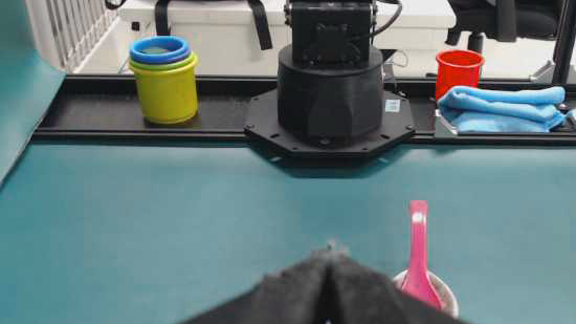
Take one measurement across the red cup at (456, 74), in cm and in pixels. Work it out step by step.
Actual size ≈ 5.6 cm
Edges: (437, 74), (480, 74)
Apparent size = 480 - 437 = 43 px
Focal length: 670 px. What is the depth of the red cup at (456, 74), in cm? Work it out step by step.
Depth = focal length * actual size / apparent size = 670 * 5.6 / 43 = 87.3 cm
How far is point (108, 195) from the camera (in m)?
0.704
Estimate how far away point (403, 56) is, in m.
1.380
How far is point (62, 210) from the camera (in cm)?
67.8
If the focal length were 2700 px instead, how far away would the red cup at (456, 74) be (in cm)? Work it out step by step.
Depth = focal length * actual size / apparent size = 2700 * 5.6 / 43 = 351.6 cm
